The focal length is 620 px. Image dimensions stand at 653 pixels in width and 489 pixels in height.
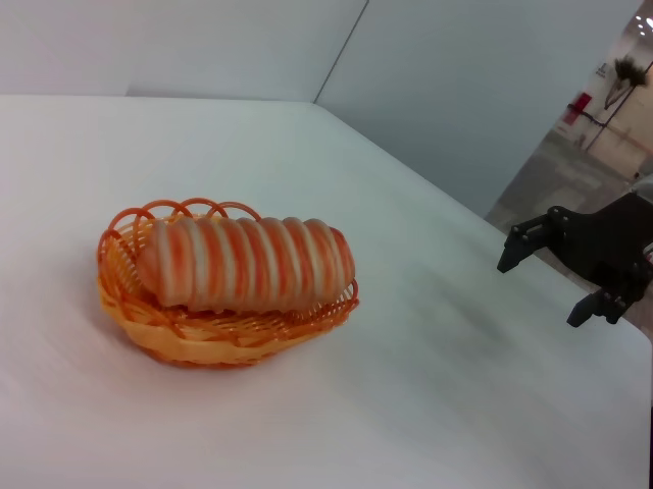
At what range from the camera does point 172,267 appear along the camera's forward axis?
13.23 inches

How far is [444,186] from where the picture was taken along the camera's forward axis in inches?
40.07

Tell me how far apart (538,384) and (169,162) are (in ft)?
1.225

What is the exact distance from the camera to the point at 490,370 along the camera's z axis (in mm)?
516

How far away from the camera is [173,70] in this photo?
2.143 feet

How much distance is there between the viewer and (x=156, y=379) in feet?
1.082

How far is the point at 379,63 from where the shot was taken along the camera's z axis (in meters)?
0.930

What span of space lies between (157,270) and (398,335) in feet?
0.724

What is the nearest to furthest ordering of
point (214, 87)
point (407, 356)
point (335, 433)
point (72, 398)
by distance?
point (72, 398) → point (335, 433) → point (407, 356) → point (214, 87)

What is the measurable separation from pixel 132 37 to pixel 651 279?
486 millimetres

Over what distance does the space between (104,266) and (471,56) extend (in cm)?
73.7

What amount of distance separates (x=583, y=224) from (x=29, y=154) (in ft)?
1.383

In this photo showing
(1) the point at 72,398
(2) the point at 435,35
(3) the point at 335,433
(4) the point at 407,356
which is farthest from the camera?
(2) the point at 435,35

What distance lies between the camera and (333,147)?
2.684ft

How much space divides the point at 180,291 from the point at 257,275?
0.047 metres

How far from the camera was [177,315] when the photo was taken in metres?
0.359

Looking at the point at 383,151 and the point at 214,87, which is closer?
the point at 214,87

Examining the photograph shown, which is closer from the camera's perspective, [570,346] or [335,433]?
[335,433]

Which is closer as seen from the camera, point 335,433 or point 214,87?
point 335,433

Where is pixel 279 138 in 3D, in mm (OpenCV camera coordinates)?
(-49, -132, 745)

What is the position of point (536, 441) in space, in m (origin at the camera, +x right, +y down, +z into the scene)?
(0.159, 0.143, 0.460)

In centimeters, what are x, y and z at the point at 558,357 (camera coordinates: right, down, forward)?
(23.1, 10.6, 60.5)

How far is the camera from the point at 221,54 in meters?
0.700
